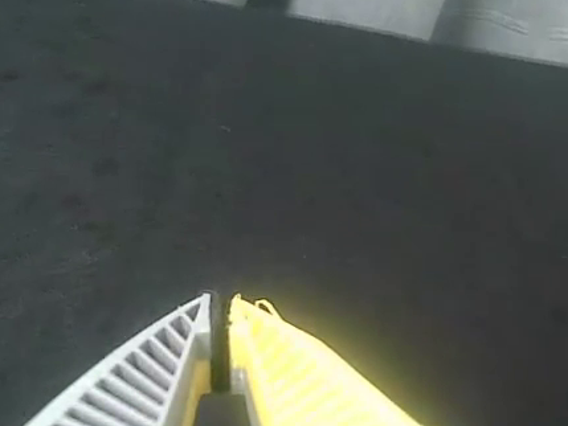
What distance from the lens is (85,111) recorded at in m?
0.277

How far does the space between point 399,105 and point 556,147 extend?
0.078m

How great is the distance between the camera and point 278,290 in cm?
22.8

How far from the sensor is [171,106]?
286 mm

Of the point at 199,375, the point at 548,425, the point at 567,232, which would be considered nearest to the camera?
the point at 199,375

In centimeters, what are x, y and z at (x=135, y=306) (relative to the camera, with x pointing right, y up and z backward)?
(-5.4, -3.4, -21.8)

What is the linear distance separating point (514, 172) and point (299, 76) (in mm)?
115

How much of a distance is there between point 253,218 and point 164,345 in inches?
5.29

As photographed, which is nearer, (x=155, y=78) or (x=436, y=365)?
(x=436, y=365)

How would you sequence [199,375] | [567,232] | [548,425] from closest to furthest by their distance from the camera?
[199,375], [548,425], [567,232]

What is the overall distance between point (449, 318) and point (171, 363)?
0.480ft

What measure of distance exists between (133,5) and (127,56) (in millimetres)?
45

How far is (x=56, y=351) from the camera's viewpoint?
20.3cm

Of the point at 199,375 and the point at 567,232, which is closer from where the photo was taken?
the point at 199,375

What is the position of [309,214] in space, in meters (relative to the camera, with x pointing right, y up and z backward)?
(0.011, -0.001, -0.253)

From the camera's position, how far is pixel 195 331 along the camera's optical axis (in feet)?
0.384

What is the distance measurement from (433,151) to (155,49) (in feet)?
0.490

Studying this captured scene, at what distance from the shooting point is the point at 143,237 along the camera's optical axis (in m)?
0.237

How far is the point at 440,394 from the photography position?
8.19 inches

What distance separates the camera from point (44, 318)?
0.211 m

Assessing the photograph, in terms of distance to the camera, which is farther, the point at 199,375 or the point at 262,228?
the point at 262,228

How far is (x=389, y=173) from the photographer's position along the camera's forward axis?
0.273 metres

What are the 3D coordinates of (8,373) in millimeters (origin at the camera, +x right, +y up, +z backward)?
(-90, -53, -197)
